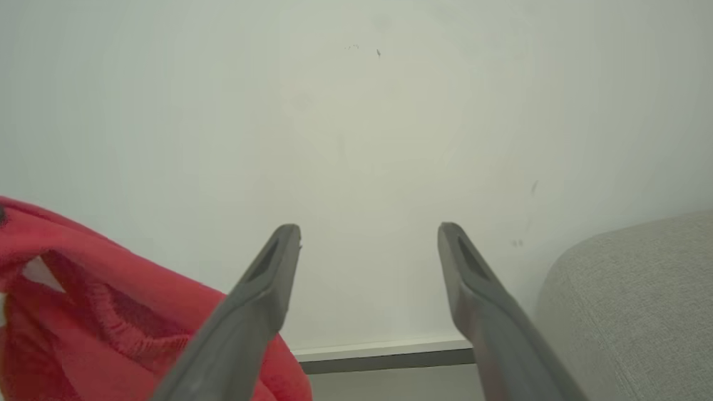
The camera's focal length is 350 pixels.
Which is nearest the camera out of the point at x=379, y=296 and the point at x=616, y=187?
point at x=616, y=187
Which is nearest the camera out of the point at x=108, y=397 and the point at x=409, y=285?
point at x=108, y=397
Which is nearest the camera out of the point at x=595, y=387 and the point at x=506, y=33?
point at x=595, y=387
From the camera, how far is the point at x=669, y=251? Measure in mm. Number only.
300
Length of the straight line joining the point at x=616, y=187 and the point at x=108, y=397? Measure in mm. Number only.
595
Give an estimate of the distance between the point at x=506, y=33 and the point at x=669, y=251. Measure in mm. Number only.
316
